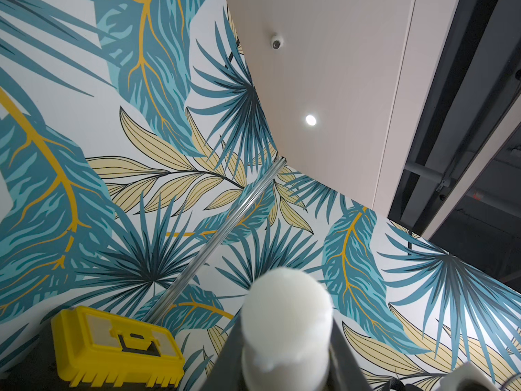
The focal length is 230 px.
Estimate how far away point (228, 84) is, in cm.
72.5
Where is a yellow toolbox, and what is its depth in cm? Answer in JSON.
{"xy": [109, 348], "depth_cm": 53.3}
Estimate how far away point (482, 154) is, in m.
1.68
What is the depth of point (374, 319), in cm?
70.4
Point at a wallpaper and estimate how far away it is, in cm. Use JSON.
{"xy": [113, 140], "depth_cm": 53.4}
